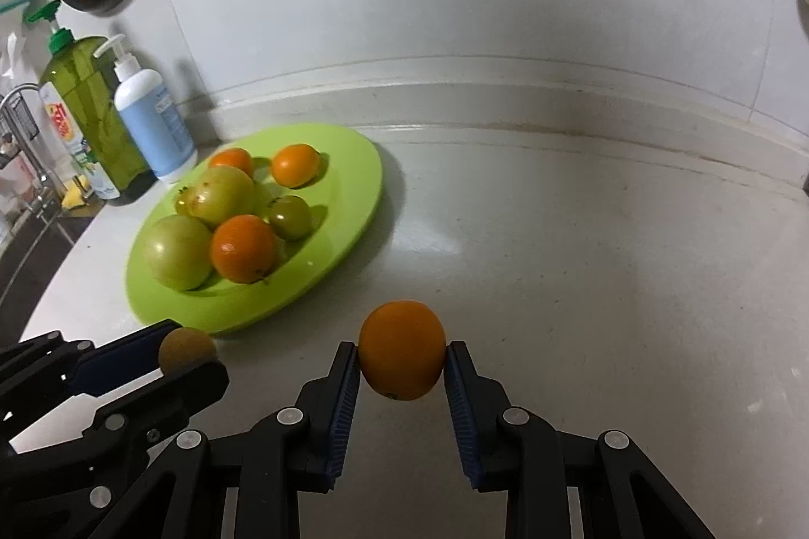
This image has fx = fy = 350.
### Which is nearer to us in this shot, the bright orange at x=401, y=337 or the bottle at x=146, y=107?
the bright orange

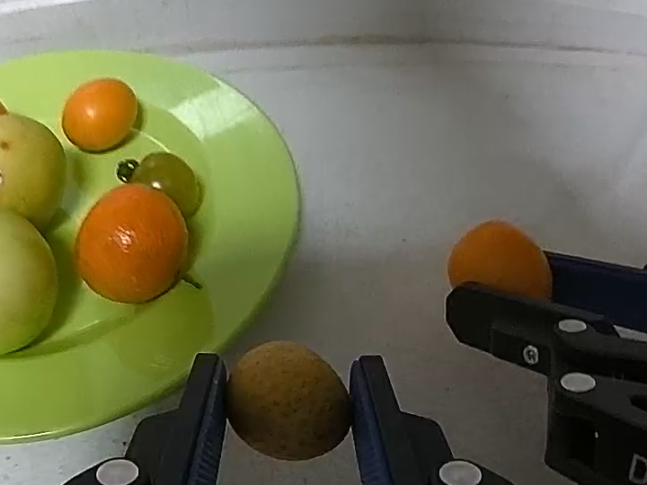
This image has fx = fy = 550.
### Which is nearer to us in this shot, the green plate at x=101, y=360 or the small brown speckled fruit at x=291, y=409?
the small brown speckled fruit

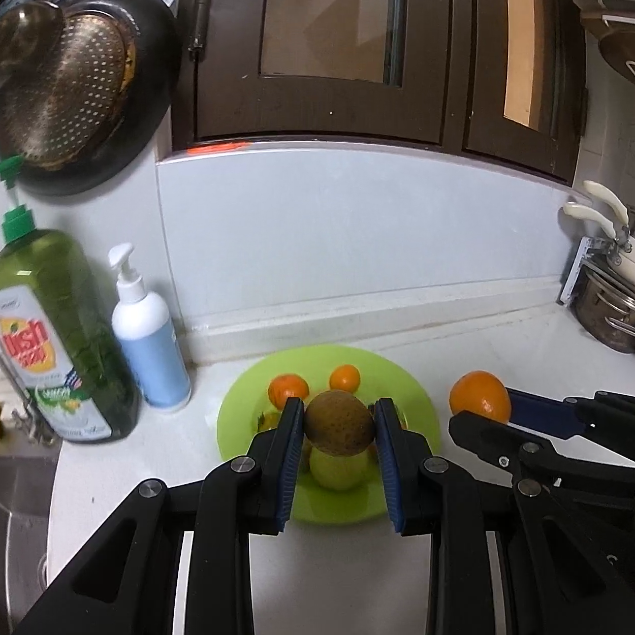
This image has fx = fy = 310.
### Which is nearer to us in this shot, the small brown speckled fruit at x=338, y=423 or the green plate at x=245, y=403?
the small brown speckled fruit

